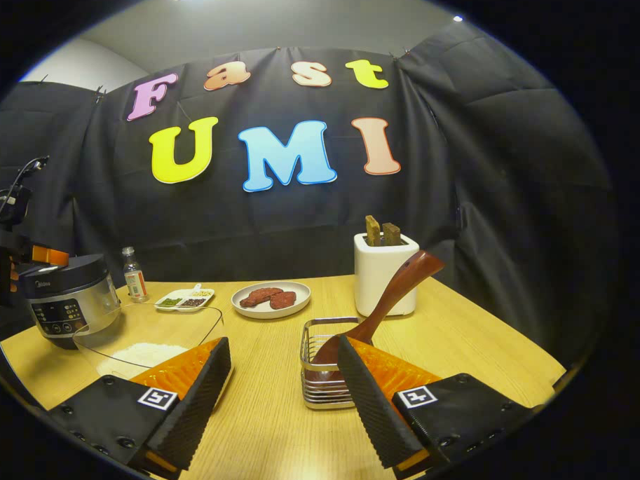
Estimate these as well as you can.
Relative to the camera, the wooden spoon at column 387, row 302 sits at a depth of 19 cm.
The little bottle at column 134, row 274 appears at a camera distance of 49 cm.
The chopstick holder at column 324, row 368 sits 20 cm from the camera.
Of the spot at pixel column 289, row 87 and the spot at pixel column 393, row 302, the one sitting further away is the spot at pixel column 289, row 87.
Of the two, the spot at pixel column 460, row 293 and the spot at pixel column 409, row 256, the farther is the spot at pixel column 460, row 293.
